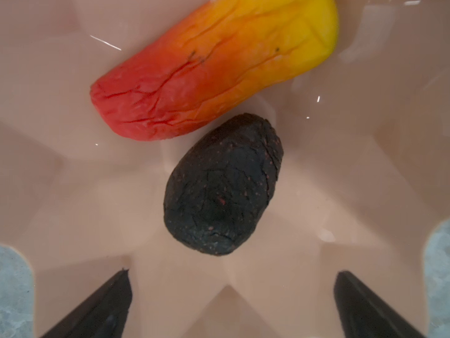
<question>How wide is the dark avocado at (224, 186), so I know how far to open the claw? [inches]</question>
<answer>1.9 inches</answer>
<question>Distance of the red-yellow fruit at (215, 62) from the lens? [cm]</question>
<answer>8.8 centimeters</answer>
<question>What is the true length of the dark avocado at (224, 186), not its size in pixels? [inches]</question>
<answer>2.8 inches</answer>
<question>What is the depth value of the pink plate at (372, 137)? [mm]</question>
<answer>117 millimeters</answer>
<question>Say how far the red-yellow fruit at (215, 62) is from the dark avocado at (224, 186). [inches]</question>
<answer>2.0 inches</answer>
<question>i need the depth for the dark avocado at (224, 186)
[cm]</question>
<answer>9.7 centimeters</answer>
